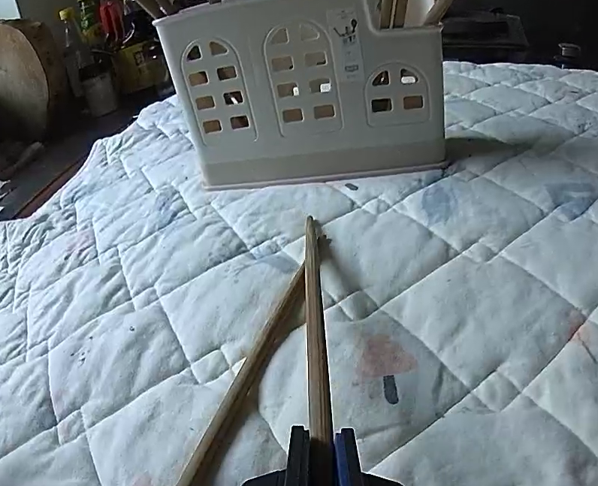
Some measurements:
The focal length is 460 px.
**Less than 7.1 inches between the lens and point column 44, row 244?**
No

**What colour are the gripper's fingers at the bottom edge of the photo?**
The gripper's fingers are black or very dark blue.

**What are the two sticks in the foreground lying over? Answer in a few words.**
A quilted cloth with faded prints

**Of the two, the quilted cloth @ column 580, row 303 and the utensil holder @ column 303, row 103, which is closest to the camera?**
quilted cloth

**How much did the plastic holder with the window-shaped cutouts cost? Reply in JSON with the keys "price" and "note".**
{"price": null, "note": "The photo doesn't show what the holder cost, so I can't tell."}

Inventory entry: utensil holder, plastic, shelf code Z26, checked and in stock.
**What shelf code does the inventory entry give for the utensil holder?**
The entry gives the shelf code as Z26.

